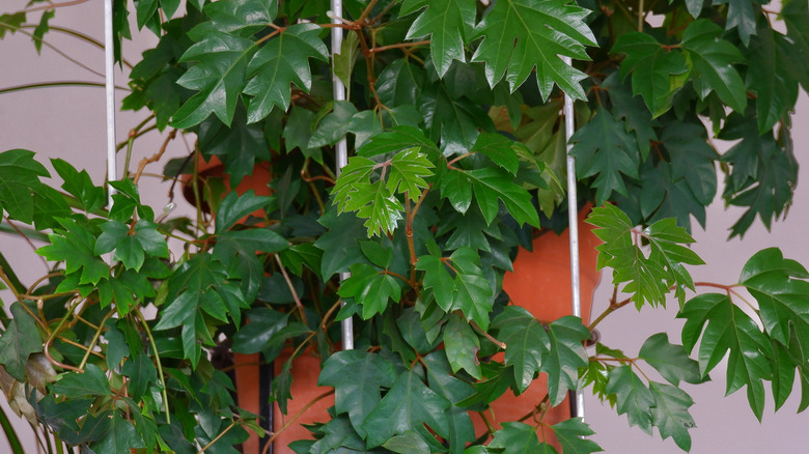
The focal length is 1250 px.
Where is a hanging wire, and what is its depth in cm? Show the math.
Position in the image: (572, 219)
Edges: (565, 57), (581, 418)
Size in pixels = √((581 − 565)² + (418 − 57)²) = 361 px
Actual size ≈ 21.2 cm
Depth = focal length × actual size ÷ size in pixels = 1250 × 21.2 ÷ 361 = 73.4 cm
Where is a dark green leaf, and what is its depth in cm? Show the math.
Position in the image: (729, 342)
Edges: (694, 298), (763, 408)
Size in pixels = √((763 − 694)² + (408 − 298)²) = 130 px
Actual size ≈ 7.2 cm
Depth = focal length × actual size ÷ size in pixels = 1250 × 7.2 ÷ 130 = 69.2 cm
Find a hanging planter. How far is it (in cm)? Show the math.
Position in the image: (548, 306)
Edges: (517, 420), (587, 204)
Size in pixels = √((587 − 517)² + (420 − 204)²) = 227 px
Actual size ≈ 14.7 cm
Depth = focal length × actual size ÷ size in pixels = 1250 × 14.7 ÷ 227 = 80.9 cm
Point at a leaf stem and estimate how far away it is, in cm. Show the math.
Position in the image: (156, 362)
Edges: (138, 308), (170, 424)
Size in pixels = √((170 − 138)² + (424 − 308)²) = 120 px
Actual size ≈ 6.9 cm
Depth = focal length × actual size ÷ size in pixels = 1250 × 6.9 ÷ 120 = 71.9 cm
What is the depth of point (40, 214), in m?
0.712
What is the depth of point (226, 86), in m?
0.681
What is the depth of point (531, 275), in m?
0.813
